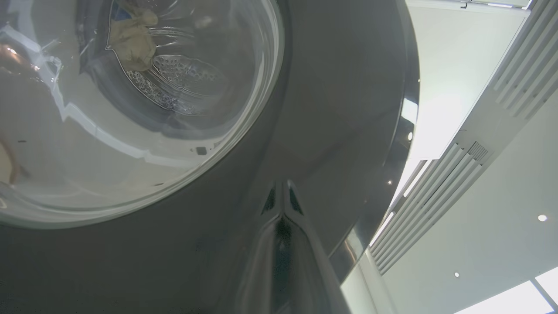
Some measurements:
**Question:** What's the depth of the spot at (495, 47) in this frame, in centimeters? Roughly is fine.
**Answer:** Roughly 69 cm from the viewpoint.

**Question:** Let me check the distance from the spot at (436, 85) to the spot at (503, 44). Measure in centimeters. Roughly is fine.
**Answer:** About 25 cm apart.

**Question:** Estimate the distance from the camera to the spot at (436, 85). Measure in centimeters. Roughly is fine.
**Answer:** 77 cm or so.

